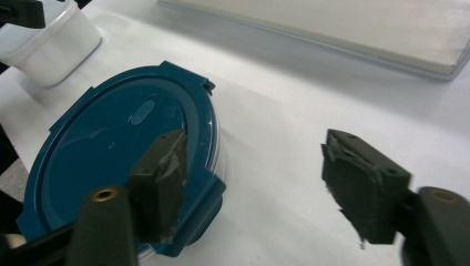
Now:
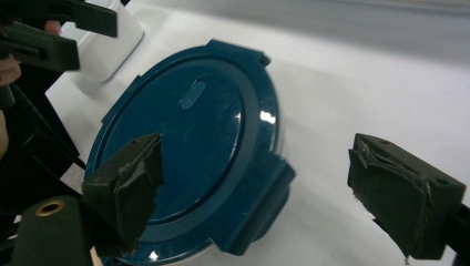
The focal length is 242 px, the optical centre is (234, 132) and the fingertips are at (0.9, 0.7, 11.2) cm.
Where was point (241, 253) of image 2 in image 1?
[175, 254]
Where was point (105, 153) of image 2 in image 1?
[51, 162]
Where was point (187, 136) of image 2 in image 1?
[134, 151]
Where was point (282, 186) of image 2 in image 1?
[212, 198]
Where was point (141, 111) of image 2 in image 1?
[91, 123]
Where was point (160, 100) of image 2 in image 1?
[110, 114]
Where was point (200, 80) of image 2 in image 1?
[150, 98]
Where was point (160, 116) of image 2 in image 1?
[109, 130]
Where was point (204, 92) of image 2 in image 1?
[153, 110]
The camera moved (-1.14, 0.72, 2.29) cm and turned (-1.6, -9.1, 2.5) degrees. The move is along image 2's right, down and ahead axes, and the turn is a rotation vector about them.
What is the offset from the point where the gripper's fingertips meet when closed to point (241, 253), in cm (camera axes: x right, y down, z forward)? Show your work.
In image 1: (175, 254)
Lens distortion: small
Without the rotation = (175, 254) rotated by (1.6, 9.1, -2.5) degrees = (220, 244)
Parallax in x = 220 - 241 = -21 px
Pixels from centre = 220 - 234 = -14 px
Depth = (focal length * move right - pixels from centre * move ahead) / parallax = (242 * (-1.14) - (-14) * 2.29) / (-21) = (-275.88 - (-32.06)) / (-21) = -243.82 / (-21) = 11.6 cm
Right of the camera = (x - centre x) * depth / focal length = (241 - 234) * 11.6 / 242 = 0.3 cm
Down from the camera = (y - centre y) * depth / focal length = (253 - 132) * 11.6 / 242 = 5.8 cm
Offset = (right, down, depth) - fingertips = (0.3, 5.8, 11.6) - (0.9, 0.7, 11.2) = (-0.6, 5.1, 0.4) cm
Between the fingers? no
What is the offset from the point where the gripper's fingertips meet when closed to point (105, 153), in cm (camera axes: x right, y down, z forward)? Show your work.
In image 1: (51, 162)
Lens distortion: small
Without the rotation = (51, 162) rotated by (1.6, 9.1, -2.5) degrees = (107, 159)
Parallax in y = 159 - 153 = 6 px, too small to triangulate
Depth by eye ≈ 17.4 cm
Right of the camera = (x - centre x) * depth / focal length = (105 - 234) * 17.4 / 242 = -9.3 cm
Down from the camera = (y - centre y) * depth / focal length = (153 - 132) * 17.4 / 242 = 1.5 cm
Offset = (right, down, depth) - fingertips = (-9.3, 1.5, 17.4) - (0.9, 0.7, 11.2) = (-10.2, 0.8, 6.2) cm
Between the fingers? no
